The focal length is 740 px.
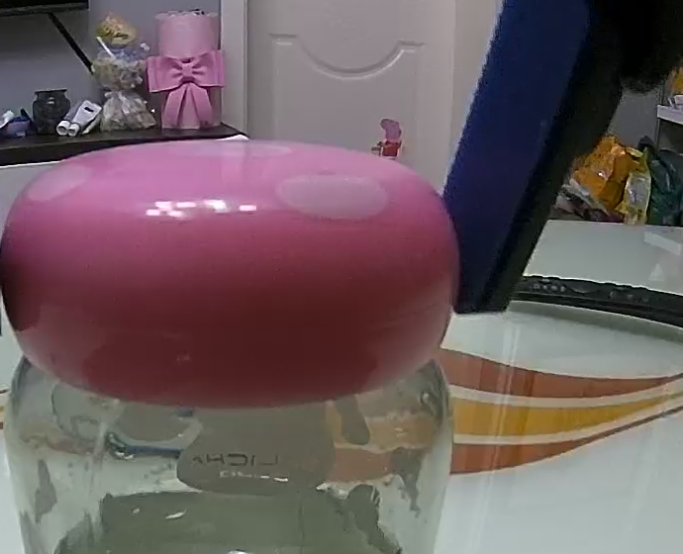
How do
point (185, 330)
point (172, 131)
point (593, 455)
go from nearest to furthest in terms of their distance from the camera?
point (185, 330) < point (593, 455) < point (172, 131)

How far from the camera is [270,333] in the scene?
0.263 feet

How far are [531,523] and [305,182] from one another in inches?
8.30

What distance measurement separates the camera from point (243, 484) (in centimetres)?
8.6

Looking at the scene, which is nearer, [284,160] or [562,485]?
[284,160]

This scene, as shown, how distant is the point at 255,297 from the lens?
0.259 ft

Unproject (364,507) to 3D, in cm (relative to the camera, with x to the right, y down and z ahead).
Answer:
(0.3, 3.0, 9.4)

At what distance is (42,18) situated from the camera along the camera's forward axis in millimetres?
1777

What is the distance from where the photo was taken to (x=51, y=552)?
3.64 inches

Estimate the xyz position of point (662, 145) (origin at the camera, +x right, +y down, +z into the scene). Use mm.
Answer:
(1175, -518, 2517)

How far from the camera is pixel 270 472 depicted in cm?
8.6

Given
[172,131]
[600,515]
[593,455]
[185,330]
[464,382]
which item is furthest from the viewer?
[172,131]

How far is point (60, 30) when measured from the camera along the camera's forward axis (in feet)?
5.925

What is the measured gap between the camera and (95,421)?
8.6 cm

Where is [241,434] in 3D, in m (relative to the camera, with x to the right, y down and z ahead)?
(-0.012, 0.018, 0.084)

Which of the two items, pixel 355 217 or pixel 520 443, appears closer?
pixel 355 217

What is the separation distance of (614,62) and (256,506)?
7.1 cm

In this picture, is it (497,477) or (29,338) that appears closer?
(29,338)

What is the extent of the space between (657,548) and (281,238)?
231mm

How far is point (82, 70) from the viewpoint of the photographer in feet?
6.090

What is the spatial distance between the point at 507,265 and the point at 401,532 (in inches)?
1.62
